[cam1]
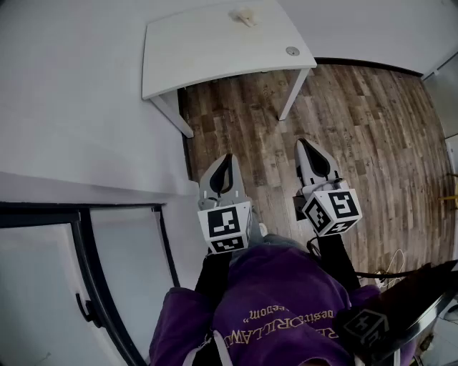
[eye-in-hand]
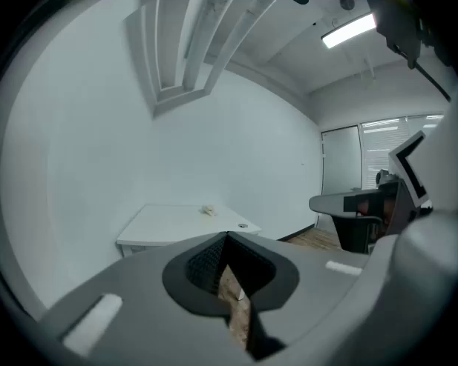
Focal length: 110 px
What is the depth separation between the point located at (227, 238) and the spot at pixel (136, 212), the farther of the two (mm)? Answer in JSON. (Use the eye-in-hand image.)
{"estimate_mm": 568}

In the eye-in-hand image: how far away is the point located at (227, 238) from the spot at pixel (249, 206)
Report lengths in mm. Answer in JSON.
{"estimate_mm": 1280}

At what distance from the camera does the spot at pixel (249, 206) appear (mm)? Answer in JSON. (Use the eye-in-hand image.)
{"estimate_mm": 1337}

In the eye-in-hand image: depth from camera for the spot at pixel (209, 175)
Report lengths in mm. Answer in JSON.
{"estimate_mm": 1104}

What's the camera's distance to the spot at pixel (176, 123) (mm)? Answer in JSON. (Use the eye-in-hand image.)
{"estimate_mm": 933}

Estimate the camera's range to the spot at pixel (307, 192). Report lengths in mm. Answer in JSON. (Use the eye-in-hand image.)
{"estimate_mm": 1928}

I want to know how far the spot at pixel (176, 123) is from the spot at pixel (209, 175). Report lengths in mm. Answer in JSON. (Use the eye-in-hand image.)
{"estimate_mm": 600}

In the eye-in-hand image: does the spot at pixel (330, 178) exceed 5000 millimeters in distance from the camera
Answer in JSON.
{"estimate": false}

